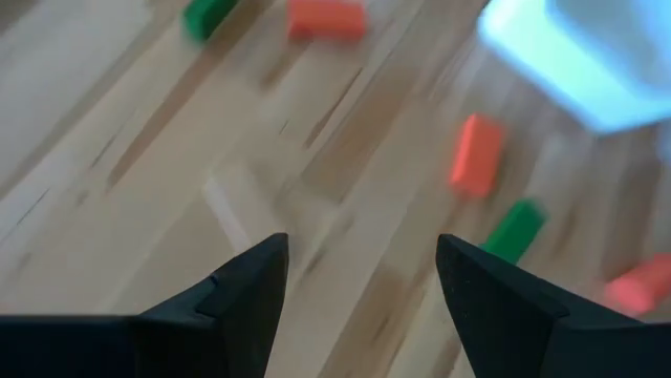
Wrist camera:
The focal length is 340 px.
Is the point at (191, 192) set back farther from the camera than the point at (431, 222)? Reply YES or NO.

NO

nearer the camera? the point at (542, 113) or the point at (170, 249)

point at (170, 249)

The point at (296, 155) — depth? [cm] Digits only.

25.5

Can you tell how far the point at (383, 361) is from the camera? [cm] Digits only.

24.0

